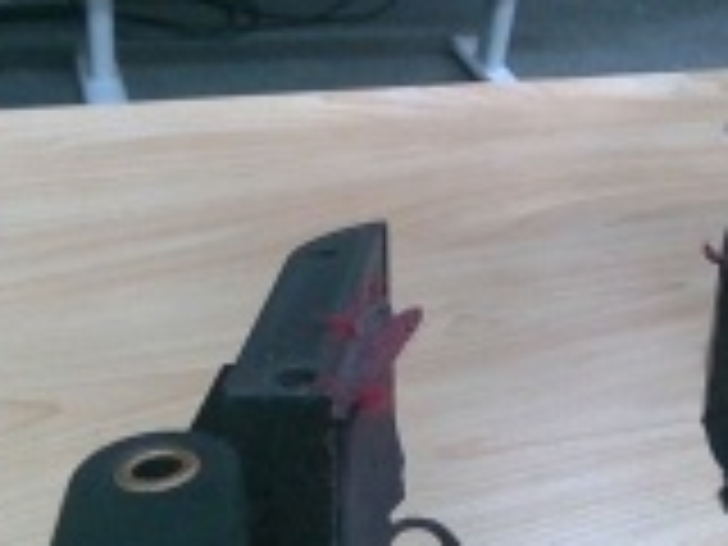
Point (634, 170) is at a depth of 19.1 inches.
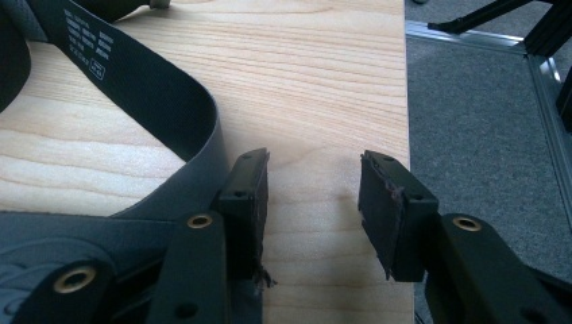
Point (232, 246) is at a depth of 2.8 inches.
